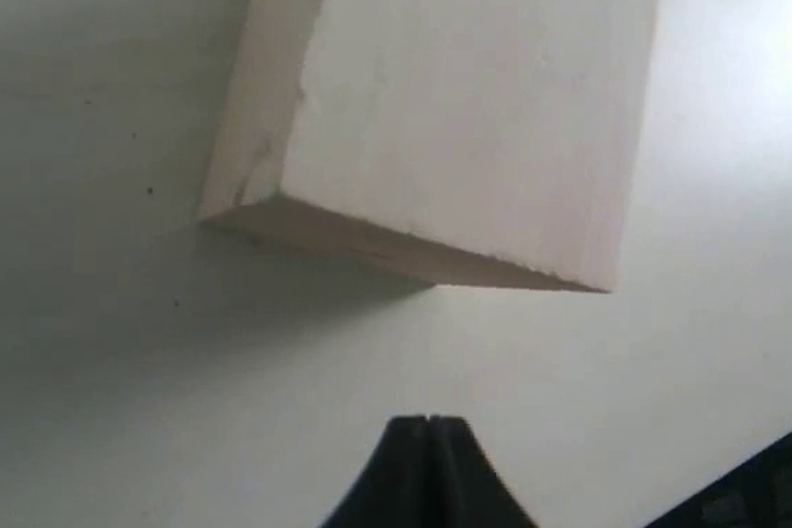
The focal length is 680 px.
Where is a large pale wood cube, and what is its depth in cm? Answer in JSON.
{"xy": [436, 132], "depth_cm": 13.0}
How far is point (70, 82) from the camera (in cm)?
17.3
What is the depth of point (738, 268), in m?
0.291
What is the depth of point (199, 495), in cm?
18.8
